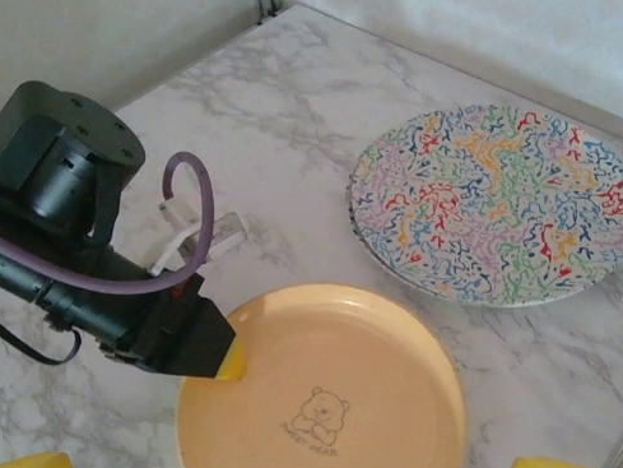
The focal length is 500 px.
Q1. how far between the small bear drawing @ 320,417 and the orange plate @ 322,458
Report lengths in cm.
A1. 2.9 centimeters

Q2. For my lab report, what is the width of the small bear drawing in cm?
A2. 3.3 centimeters

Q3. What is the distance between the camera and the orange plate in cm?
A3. 34.8 centimeters

